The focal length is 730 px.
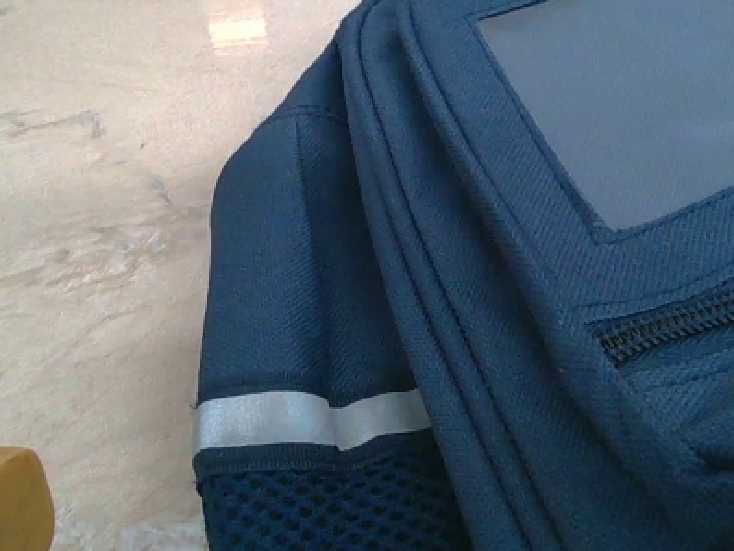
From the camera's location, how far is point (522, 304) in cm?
12.6

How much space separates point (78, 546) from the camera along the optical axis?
6.79 inches

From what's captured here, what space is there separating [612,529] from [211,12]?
0.861 ft

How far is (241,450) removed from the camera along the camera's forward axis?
0.134 meters

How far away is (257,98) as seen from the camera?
261 millimetres

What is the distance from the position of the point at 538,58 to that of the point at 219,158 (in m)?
0.123

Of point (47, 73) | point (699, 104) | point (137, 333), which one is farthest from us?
point (47, 73)

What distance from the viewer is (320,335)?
149mm

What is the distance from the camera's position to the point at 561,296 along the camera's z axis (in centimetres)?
12.0

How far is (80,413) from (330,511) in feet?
0.300

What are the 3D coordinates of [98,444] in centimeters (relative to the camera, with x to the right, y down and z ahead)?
(-6.7, 4.2, 18.7)

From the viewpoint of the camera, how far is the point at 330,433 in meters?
0.139

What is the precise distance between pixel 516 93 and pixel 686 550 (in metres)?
0.095

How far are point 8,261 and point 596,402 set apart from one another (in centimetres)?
18.7

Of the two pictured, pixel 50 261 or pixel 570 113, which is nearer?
pixel 570 113

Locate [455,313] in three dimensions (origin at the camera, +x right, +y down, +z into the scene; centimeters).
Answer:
(1.6, 0.7, 13.0)

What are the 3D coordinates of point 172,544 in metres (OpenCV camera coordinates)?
(-0.044, 0.060, 0.171)

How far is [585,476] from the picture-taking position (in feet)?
0.359

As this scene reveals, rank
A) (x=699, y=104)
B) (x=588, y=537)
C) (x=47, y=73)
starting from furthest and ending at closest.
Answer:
(x=47, y=73), (x=699, y=104), (x=588, y=537)

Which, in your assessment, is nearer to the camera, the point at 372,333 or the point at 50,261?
the point at 372,333

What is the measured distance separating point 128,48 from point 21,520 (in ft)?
0.773

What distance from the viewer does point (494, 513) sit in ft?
0.374

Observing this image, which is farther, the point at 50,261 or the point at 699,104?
the point at 50,261
